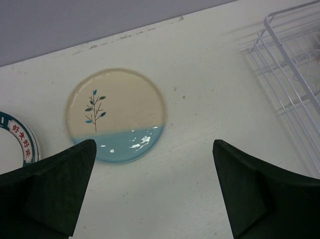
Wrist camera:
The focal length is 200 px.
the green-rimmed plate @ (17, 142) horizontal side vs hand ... left
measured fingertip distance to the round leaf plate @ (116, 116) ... 27.6 cm
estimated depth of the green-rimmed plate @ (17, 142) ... 36.1 cm
